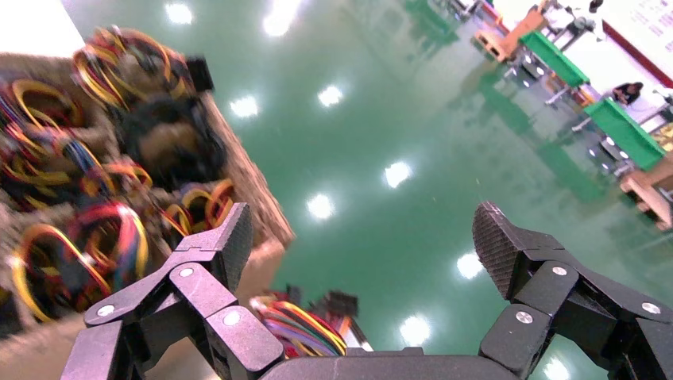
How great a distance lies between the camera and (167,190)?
365 mm

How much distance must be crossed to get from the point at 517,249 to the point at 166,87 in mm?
381

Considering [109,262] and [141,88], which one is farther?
[141,88]

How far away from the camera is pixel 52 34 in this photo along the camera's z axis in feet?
2.308

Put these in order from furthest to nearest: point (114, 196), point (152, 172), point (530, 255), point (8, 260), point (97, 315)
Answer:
point (152, 172), point (114, 196), point (8, 260), point (530, 255), point (97, 315)

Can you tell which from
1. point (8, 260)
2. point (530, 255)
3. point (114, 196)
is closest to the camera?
point (530, 255)

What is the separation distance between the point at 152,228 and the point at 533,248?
29.8 centimetres

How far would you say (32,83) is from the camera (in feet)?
1.030

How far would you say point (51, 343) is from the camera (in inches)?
8.51

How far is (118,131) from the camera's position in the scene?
1.113 feet

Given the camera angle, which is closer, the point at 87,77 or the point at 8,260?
the point at 8,260

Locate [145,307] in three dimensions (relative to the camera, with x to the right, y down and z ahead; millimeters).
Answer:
(-50, 31, 90)

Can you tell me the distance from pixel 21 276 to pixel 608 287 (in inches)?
12.93

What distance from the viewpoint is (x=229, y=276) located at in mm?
117

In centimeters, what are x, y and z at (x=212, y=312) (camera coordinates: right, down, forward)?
(-3.0, 3.0, 8.3)

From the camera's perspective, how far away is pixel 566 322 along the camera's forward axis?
0.314 feet

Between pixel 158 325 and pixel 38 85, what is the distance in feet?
1.138

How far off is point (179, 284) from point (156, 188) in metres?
0.292

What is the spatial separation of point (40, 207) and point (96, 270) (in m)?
0.094

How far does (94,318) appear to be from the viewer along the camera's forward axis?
8.2 centimetres

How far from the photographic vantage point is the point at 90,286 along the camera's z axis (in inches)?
10.41

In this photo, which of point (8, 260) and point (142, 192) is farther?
point (142, 192)

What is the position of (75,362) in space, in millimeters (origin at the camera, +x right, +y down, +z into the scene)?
(-54, 36, 71)
